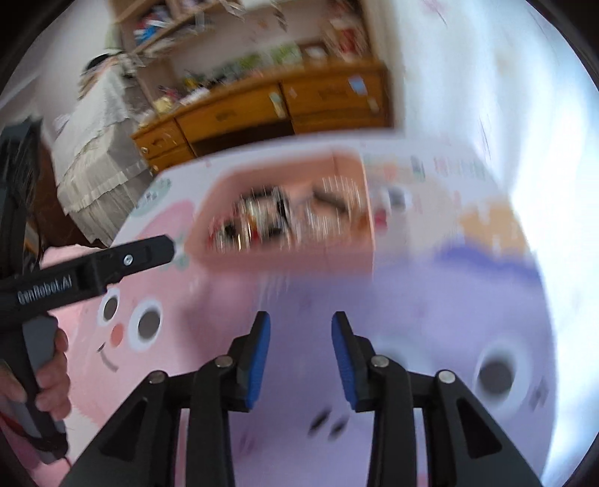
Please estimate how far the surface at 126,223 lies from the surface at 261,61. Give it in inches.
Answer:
About 44.9in.
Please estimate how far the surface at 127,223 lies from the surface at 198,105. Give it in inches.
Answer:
About 24.3in.
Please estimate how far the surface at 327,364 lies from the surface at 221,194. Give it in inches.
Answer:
About 9.1in.
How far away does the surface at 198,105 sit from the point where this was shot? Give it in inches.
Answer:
About 27.4in.
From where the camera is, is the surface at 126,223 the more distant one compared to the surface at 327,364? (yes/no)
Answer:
Yes.
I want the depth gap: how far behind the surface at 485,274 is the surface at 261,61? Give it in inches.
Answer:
About 29.0in.
